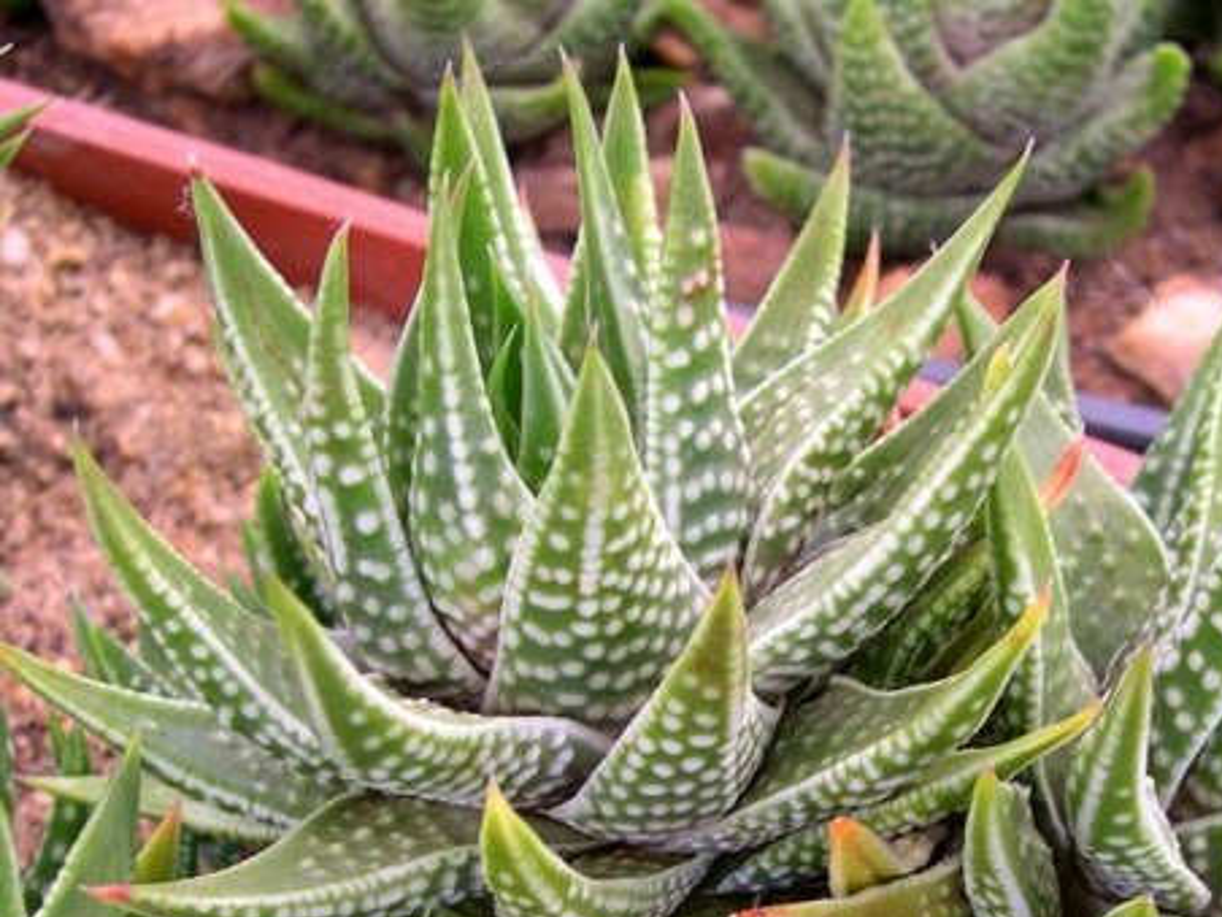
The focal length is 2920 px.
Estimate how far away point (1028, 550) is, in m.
0.372
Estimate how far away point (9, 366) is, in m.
0.609
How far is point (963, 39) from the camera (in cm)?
62.9
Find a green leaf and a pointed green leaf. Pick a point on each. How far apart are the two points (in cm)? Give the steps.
Green leaf: pixel (693, 382), depth ~ 36.6 cm
Pointed green leaf: pixel (328, 872), depth ~ 35.7 cm
Difference across the image ~ 7.5 cm
Depth difference = 36.6 - 35.7 = 0.9 cm
Straight-line distance = sqrt(difference across the image**2 + depth difference**2) = sqrt(7.5**2 + 0.9**2) = 7.6 cm
